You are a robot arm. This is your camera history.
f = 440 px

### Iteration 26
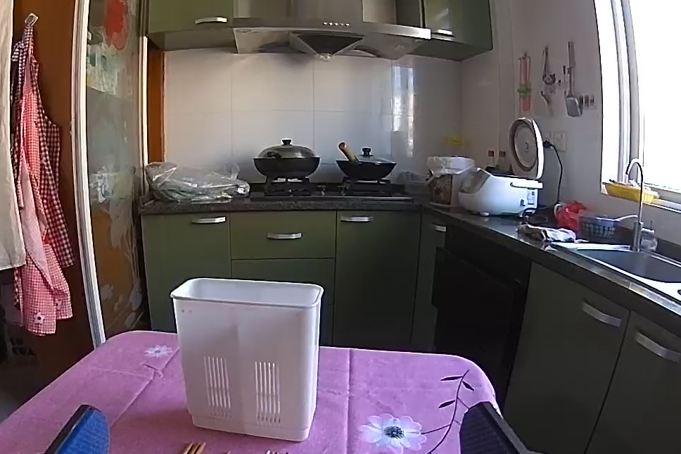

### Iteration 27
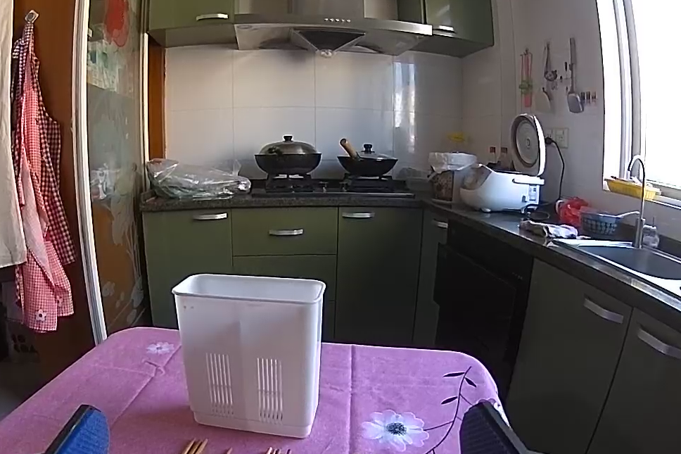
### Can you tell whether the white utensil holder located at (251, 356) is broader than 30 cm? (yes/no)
No.

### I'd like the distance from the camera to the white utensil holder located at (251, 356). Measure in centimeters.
Approx. 41.1 cm.

